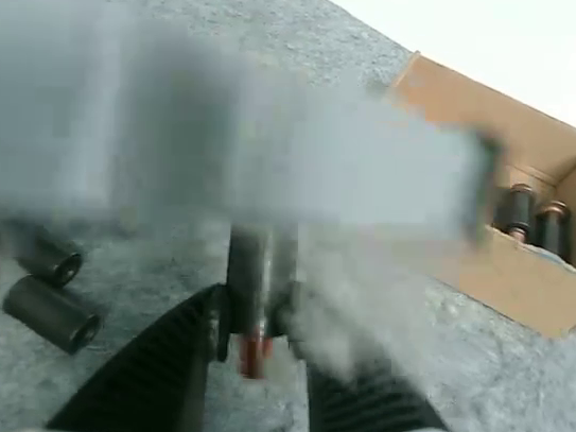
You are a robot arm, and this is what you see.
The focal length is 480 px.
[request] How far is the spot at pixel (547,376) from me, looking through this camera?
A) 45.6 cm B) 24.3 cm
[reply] B) 24.3 cm
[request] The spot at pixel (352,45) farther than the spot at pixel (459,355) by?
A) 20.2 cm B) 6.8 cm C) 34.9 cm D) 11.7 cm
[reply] A) 20.2 cm
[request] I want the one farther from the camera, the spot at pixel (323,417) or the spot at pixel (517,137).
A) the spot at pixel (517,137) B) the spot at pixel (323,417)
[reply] A) the spot at pixel (517,137)
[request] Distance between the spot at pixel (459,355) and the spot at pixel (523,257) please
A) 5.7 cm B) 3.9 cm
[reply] A) 5.7 cm
